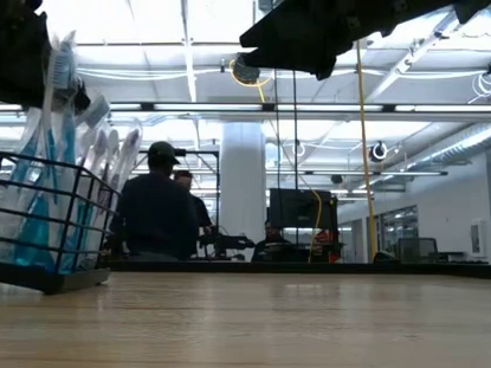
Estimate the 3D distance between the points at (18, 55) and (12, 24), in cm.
2.3
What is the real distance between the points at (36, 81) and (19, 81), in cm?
1.3
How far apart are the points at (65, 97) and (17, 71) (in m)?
0.04
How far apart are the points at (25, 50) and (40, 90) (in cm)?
3.3
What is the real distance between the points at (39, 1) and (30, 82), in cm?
10.9
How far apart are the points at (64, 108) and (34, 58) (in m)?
0.05
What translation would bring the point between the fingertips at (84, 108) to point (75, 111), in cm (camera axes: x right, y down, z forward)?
-1.0, 0.3, 0.3
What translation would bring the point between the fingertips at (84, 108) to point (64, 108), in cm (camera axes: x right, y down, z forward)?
-1.8, 0.1, -0.2
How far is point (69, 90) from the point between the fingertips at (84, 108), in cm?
2.6
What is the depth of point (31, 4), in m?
0.36
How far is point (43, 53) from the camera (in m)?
0.32
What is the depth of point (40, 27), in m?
0.31
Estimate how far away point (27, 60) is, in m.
0.31
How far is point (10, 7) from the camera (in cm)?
24.2
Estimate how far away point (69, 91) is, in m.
0.34
